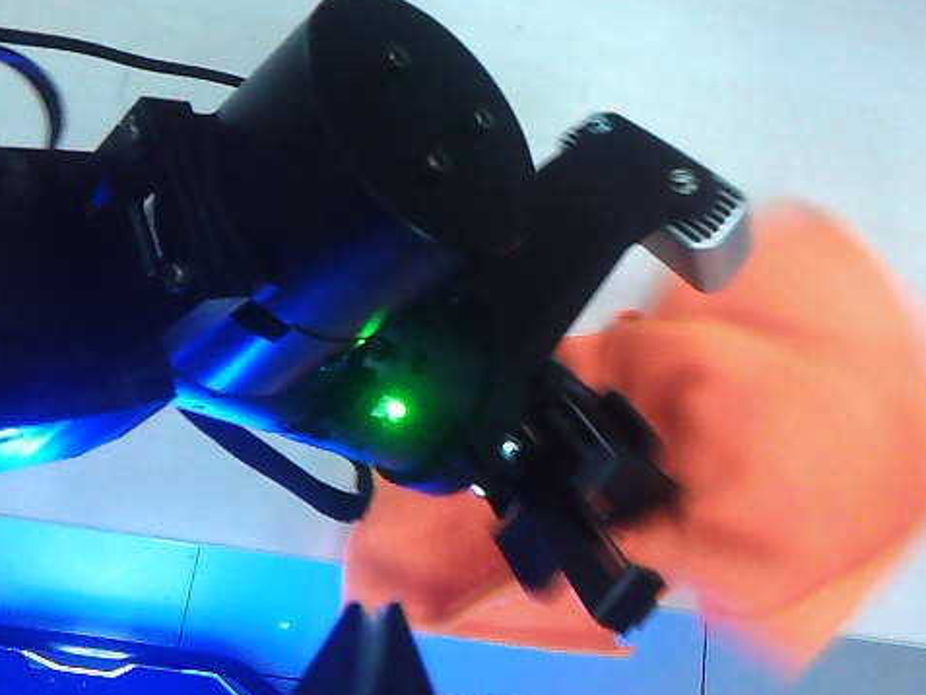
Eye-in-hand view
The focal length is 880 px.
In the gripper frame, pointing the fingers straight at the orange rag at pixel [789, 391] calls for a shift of 0.129 m to the right and 0.128 m down.
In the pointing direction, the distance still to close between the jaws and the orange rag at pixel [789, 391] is 0.197 m.
